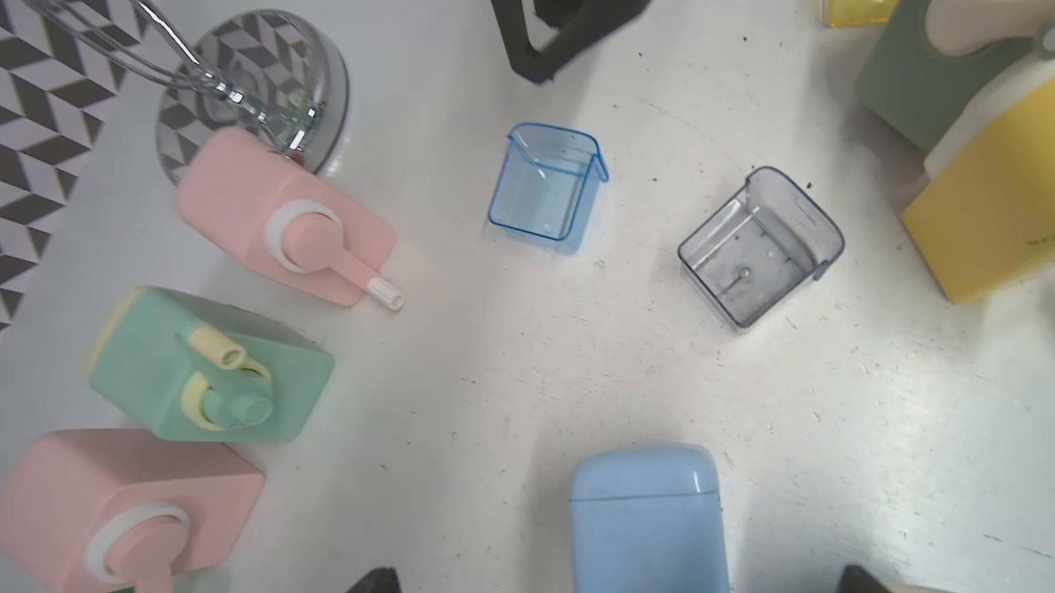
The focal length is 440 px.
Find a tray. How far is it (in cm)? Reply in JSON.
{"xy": [548, 184], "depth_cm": 27.0}
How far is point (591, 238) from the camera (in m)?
0.257
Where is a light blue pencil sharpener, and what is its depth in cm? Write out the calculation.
Location: (651, 553)
Edge pixels: (573, 575), (727, 566)
Apparent size = sqrt((727 - 573)^2 + (575 - 566)^2) = 154 px
Real size: about 5.0 cm
Distance = focal length * real size / apparent size = 440 * 5.0 / 154 = 14.3 cm
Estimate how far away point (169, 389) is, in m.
0.198
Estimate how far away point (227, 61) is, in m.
0.321
